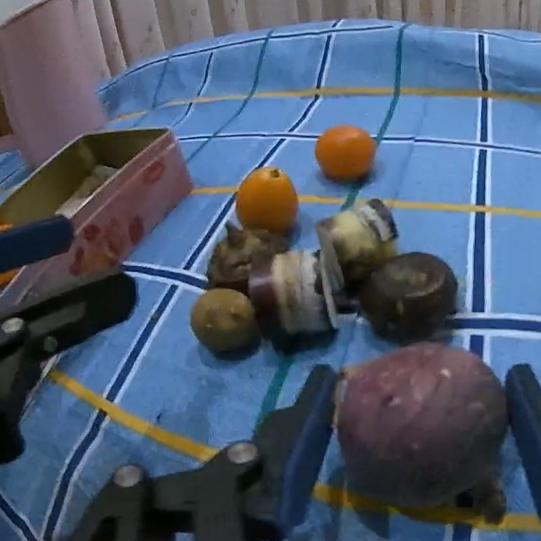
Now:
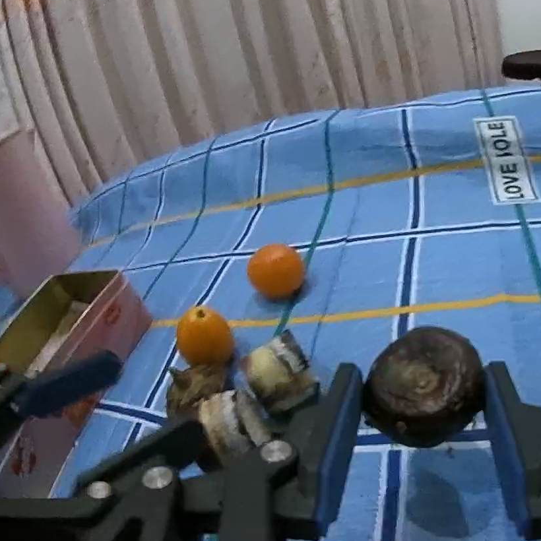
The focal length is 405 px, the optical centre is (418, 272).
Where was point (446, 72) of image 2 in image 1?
[488, 21]
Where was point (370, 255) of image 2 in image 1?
[440, 157]
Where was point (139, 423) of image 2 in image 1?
[175, 286]
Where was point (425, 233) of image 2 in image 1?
[494, 148]
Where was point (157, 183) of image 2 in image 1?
[204, 62]
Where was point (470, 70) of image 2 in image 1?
[511, 24]
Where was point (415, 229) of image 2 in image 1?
[484, 142]
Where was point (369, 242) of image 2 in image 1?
[438, 145]
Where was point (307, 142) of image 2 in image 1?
[376, 46]
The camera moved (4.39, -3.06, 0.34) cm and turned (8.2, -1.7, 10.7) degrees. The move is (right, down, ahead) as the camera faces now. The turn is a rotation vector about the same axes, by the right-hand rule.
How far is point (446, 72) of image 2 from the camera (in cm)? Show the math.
Same point in image 1: (488, 21)
Lens distortion: too large to triangulate
Estimated depth ≈ 195.3 cm
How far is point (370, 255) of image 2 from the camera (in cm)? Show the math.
Same point in image 1: (440, 157)
Lens distortion: small
Without the rotation = (440, 157) rotated by (-8.2, 1.7, -10.7) degrees = (435, 214)
Shift in x = 435 - 370 = 65 px
Pixels from centre = 435 - 418 = 17 px
Depth = (focal length * move right - pixels from centre * move ahead) / shift = (405 * 4.39 - 17 * 0.34) / 65 = (1777.95 - 5.78) / 65 = 1772.17 / 65 = 27.3 cm
